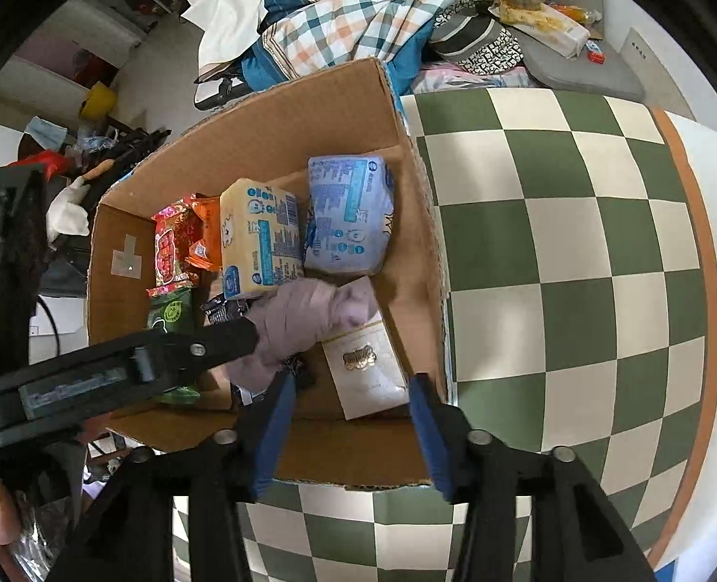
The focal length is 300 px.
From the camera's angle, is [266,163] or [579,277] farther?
[266,163]

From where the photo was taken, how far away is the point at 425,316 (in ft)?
0.77

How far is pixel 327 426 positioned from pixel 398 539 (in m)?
0.16

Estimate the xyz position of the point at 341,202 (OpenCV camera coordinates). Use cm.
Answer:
(-1.2, -6.7, 21.8)

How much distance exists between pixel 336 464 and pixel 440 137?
0.919ft

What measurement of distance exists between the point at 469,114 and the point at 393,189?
0.12 meters

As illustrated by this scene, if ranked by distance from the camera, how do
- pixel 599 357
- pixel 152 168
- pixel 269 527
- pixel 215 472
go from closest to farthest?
1. pixel 215 472
2. pixel 599 357
3. pixel 152 168
4. pixel 269 527

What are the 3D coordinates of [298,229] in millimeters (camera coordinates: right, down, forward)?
(-53, -54, 256)

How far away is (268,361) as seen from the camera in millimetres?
213

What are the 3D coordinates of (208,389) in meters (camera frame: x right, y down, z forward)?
(-0.164, 0.106, 0.284)

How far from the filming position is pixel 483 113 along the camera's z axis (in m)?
0.24

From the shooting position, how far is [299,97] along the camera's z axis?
0.600 feet

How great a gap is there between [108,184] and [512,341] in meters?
1.91

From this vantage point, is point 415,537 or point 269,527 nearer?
point 415,537

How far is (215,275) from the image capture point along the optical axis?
295mm

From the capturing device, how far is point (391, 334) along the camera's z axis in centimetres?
23.9

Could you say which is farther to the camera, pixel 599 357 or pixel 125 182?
pixel 125 182

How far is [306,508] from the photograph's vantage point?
0.26 metres

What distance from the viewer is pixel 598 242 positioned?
0.20 m

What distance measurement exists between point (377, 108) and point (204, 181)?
18.6 centimetres

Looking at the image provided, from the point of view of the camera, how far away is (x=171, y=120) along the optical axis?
57.28 inches

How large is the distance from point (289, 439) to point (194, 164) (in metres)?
0.26

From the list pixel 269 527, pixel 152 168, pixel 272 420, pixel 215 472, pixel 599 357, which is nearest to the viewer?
pixel 215 472
